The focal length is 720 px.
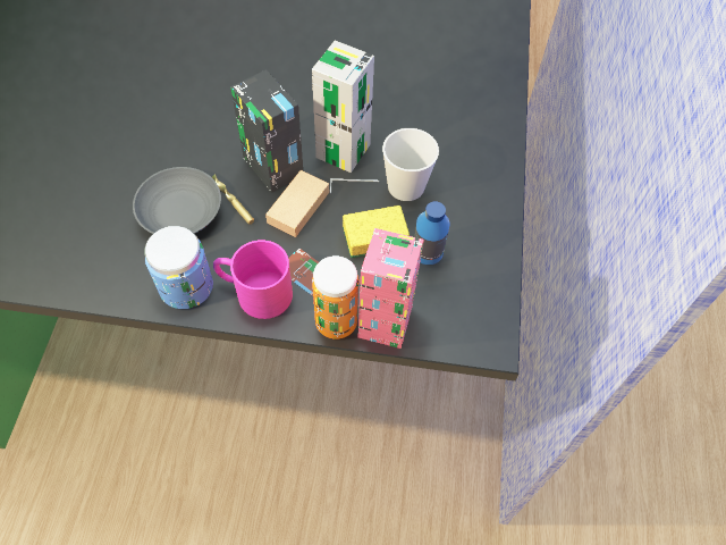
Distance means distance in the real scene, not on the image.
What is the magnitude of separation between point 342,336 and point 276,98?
0.39 metres

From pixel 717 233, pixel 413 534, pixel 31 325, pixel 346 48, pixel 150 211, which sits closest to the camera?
pixel 717 233

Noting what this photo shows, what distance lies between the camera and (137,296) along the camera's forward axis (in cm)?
113.6

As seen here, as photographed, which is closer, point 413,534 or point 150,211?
point 150,211

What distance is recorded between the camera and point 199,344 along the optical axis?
2096 millimetres

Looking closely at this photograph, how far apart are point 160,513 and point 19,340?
0.60 meters

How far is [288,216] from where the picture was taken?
119.1cm

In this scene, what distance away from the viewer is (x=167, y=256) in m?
1.04

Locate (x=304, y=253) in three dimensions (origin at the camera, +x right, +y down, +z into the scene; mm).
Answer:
(-96, -31, 1184)

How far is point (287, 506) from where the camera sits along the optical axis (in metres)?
1.87

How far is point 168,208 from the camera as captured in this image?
122.0 cm

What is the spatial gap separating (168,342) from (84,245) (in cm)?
95.4

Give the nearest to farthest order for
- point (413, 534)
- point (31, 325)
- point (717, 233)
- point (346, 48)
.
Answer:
point (717, 233)
point (346, 48)
point (413, 534)
point (31, 325)

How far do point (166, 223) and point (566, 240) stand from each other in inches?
32.34

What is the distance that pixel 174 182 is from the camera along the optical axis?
4.057ft

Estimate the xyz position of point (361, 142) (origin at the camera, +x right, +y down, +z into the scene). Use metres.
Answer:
(-0.003, -0.226, 1.252)

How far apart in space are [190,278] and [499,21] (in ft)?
2.85

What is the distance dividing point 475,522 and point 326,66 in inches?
49.94

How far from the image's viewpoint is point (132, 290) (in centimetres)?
114.2

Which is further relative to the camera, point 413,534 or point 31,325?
point 31,325

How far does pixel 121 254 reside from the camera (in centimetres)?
117.5

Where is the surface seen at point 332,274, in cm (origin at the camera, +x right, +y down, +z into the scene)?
(-4.2, 0.2, 99.6)
